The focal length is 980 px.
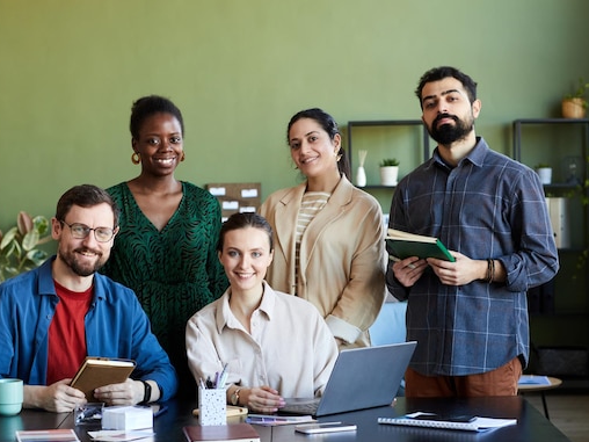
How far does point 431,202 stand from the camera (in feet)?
9.75

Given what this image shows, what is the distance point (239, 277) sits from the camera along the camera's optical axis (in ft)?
8.88

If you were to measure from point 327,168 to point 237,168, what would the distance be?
3.62 meters

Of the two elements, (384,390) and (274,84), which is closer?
(384,390)

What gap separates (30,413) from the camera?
2.43 m

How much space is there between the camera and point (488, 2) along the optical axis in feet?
22.2

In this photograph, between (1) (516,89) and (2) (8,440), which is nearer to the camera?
(2) (8,440)

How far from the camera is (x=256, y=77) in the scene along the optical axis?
6.77 m

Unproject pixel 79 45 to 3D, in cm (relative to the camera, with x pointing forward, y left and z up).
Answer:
(676, 150, 122)

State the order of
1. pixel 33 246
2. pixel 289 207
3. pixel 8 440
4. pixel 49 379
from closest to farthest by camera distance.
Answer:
1. pixel 8 440
2. pixel 49 379
3. pixel 289 207
4. pixel 33 246

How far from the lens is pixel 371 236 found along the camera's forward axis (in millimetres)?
3124

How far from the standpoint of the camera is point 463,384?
2892 millimetres

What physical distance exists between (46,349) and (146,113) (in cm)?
87

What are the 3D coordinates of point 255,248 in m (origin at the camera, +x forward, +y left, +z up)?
(2.73, 0.11, -0.08)

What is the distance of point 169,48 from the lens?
6765 mm

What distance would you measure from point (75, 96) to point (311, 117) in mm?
3957

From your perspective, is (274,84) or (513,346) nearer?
(513,346)

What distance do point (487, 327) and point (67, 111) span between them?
4568mm

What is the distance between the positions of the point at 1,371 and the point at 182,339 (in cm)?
64

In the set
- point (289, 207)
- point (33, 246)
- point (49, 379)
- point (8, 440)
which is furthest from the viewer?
point (33, 246)

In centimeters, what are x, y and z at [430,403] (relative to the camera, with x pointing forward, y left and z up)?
(255, -35, -47)

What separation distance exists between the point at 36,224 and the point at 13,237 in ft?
0.59

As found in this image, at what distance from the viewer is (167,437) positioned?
2149 millimetres
